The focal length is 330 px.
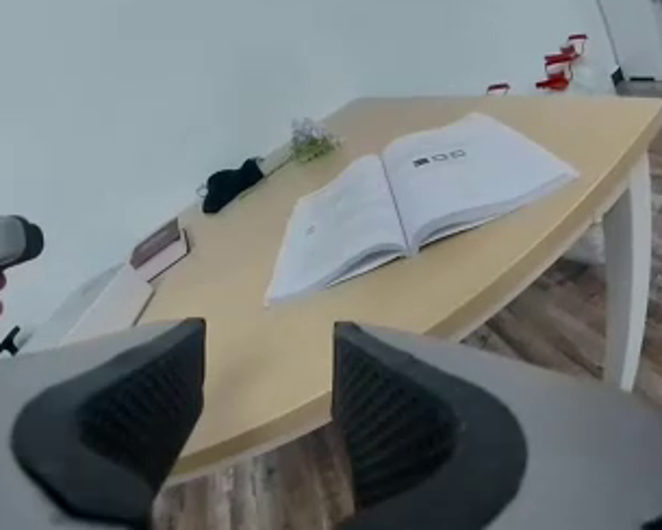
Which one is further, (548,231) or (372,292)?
(372,292)

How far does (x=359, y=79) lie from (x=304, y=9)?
328mm

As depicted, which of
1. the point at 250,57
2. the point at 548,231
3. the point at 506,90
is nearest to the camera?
the point at 548,231

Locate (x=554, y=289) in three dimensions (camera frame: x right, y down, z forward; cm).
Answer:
(74.7, 11.7, 106.0)

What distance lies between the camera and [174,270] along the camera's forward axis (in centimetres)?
67.0

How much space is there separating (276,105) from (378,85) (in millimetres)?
402

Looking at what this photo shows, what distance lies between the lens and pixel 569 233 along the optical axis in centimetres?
28.7

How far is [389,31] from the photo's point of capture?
103.6cm

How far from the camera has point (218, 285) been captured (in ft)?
1.703

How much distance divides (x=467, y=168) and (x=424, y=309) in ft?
0.624

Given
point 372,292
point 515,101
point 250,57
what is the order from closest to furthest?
point 372,292
point 515,101
point 250,57

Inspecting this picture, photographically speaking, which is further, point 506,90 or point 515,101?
point 506,90

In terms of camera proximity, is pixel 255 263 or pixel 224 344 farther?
pixel 255 263

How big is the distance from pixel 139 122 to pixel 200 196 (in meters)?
0.350

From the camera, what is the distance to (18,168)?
874 millimetres

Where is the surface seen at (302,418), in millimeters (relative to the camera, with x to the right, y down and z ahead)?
(-21, 133, 288)

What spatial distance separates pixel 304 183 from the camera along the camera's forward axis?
68.4cm

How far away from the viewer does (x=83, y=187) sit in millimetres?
981

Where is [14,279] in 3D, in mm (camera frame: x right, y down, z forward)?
(-1322, 157, 1055)

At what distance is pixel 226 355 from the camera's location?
14.80 inches

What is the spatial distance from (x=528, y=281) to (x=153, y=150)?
114.4 centimetres

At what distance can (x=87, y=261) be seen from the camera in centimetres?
110.9

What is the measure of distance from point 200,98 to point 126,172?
388mm
